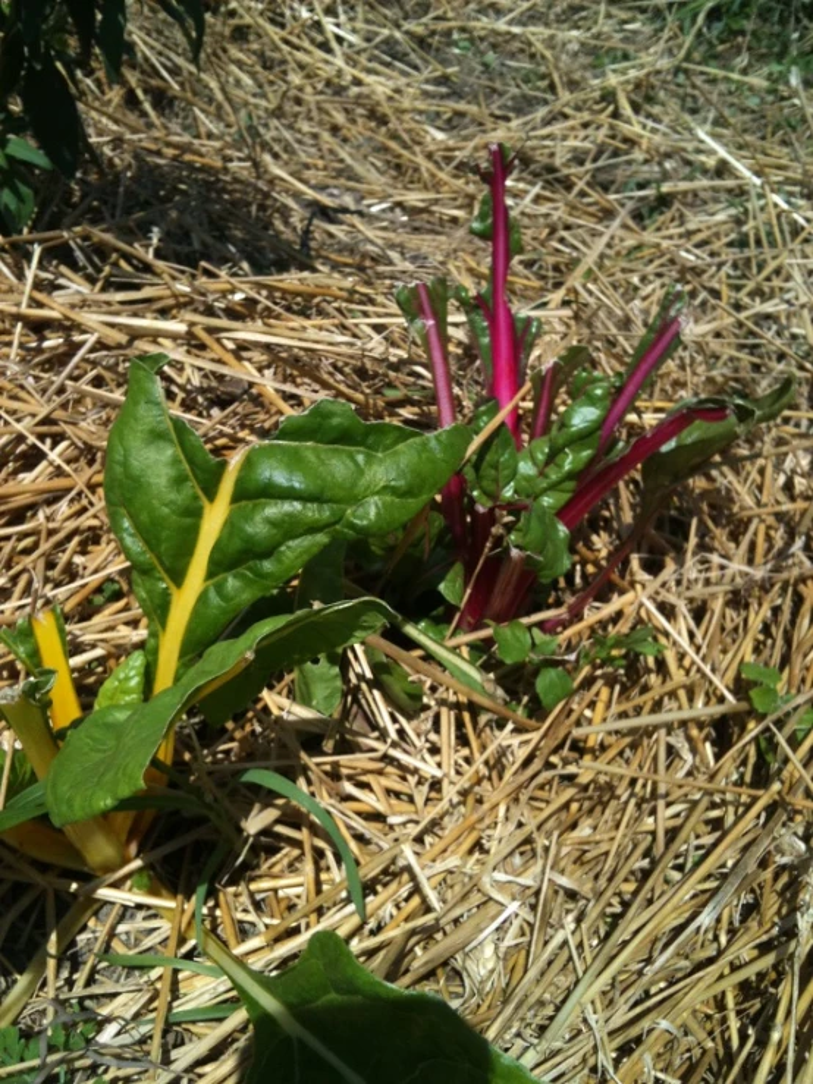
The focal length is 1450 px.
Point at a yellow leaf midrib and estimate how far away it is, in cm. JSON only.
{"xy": [194, 578], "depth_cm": 76.4}
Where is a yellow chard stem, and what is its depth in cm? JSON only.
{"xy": [46, 745], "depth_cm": 72.8}
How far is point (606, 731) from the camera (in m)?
0.877
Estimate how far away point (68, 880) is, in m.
0.786
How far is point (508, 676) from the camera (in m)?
0.909
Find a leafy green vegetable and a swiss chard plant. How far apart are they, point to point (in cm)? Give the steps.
Leafy green vegetable: pixel (248, 508), depth ≈ 74.8 cm
Swiss chard plant: pixel (555, 434), depth ≈ 86.6 cm
Offset in the image plane ≈ 17.6 cm
Depth offset = 86.6 - 74.8 = 11.8 cm
Distance = √(offset in the image plane² + depth offset²) = √(17.6² + 11.8²) = 21.2 cm
